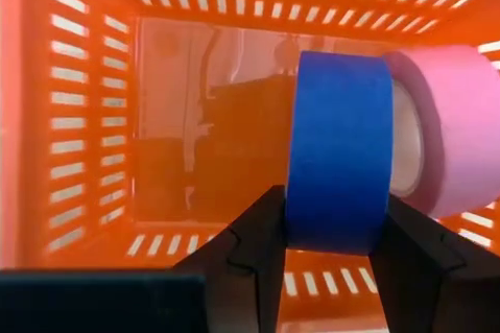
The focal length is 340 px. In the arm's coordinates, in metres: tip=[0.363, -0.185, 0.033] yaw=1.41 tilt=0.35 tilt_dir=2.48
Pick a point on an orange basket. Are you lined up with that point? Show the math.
Orange basket: pixel (153, 42)
Where the gripper would land: (330, 202)
Error right in the picture ≈ -0.062 m
Error up in the picture ≈ 0.057 m
Picture right, in the arm's axes = (cos(yaw), sin(yaw)) = (cos(1.41), sin(1.41)) = (0.160, 0.987)
Picture up, in the arm's axes = (-sin(yaw), cos(yaw)) = (-0.987, 0.160)
Move = error right × picture right + error up × picture up = -0.062 × (0.160, 0.987) + 0.057 × (-0.987, 0.160) = (-0.066, -0.052) m
Goal = tip + move = (0.363, -0.185) + (-0.066, -0.052) = (0.297, -0.237) m
Length of the move = √((-0.066)² + (-0.052)²) = 0.084 m
Lined up (within 0.02 m)? 0.084 ≥ 0.02, so no
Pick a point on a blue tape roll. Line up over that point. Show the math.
Blue tape roll: pixel (343, 103)
Where the gripper would land: (330, 202)
Error right in the picture ≈ -0.004 m
Error up in the picture ≈ 0.030 m
Picture right, in the arm's axes = (cos(yaw), sin(yaw)) = (cos(1.41), sin(1.41)) = (0.160, 0.987)
Picture up, in the arm's axes = (-sin(yaw), cos(yaw)) = (-0.987, 0.160)
Move = error right × picture right + error up × picture up = -0.004 × (0.160, 0.987) + 0.030 × (-0.987, 0.160) = (-0.030, 0.001) m
Goal = tip + move = (0.363, -0.185) + (-0.030, 0.001) = (0.333, -0.184) m
Length of the move = √((-0.030)² + 0.001²) = 0.030 m
Lined up before the move (within 0.02 m)? 0.030 ≥ 0.02, so no
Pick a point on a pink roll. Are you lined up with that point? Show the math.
Pink roll: pixel (448, 76)
Where the gripper would land: (330, 202)
Error right in the picture ≈ 0.028 m
Error up in the picture ≈ 0.038 m
Picture right, in the arm's axes = (cos(yaw), sin(yaw)) = (cos(1.41), sin(1.41)) = (0.160, 0.987)
Picture up, in the arm's axes = (-sin(yaw), cos(yaw)) = (-0.987, 0.160)
Move = error right × picture right + error up × picture up = 0.028 × (0.160, 0.987) + 0.038 × (-0.987, 0.160) = (-0.033, 0.034) m
Goal = tip + move = (0.363, -0.185) + (-0.033, 0.034) = (0.330, -0.151) m
Length of the move = √((-0.033)² + 0.034²) = 0.047 m
Lined up (within 0.02 m)? 0.047 ≥ 0.02, so no
